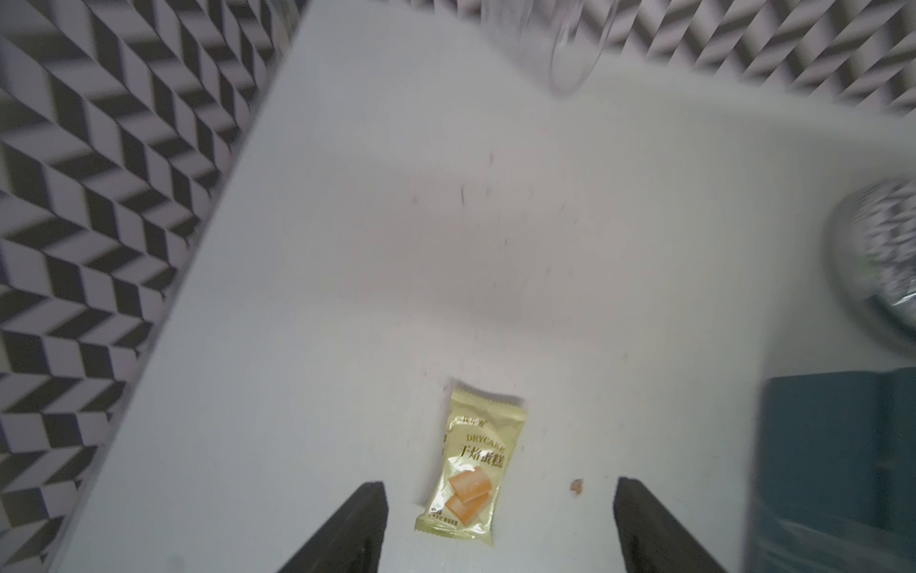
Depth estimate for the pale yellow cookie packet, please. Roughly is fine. 24 cm
